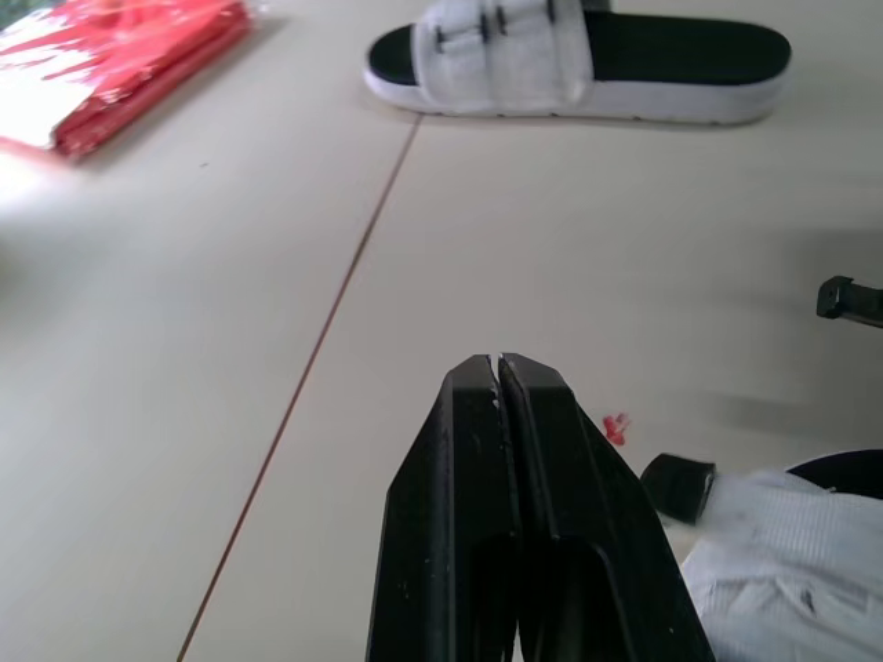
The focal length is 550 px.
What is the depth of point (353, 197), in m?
0.306
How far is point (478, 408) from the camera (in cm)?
7.3
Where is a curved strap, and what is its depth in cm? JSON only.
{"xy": [489, 55], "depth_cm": 31.1}
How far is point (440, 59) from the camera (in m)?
0.317
